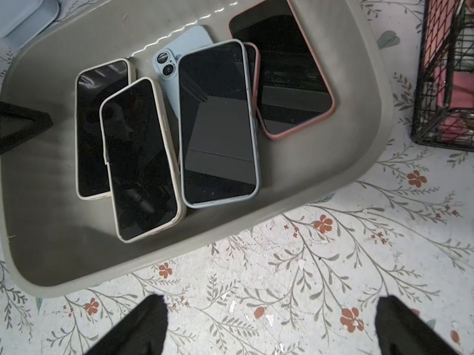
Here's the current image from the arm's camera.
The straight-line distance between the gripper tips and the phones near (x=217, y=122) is 18.4 cm.
